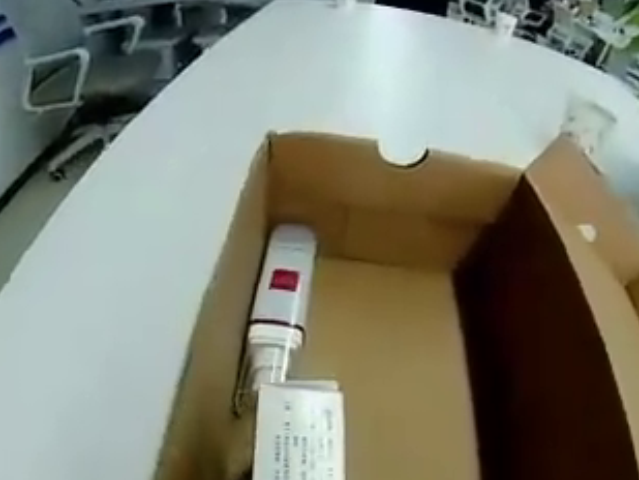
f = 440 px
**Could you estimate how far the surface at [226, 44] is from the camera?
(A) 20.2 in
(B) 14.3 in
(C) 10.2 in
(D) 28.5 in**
D

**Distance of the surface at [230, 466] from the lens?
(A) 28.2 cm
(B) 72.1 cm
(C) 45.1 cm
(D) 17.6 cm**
D

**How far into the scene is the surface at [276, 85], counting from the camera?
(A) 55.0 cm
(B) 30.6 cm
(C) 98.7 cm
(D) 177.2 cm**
A

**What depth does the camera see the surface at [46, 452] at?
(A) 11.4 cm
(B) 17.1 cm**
B

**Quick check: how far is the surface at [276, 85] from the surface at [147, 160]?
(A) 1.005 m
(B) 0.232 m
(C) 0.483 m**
B

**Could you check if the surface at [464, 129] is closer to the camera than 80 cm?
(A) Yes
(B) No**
A

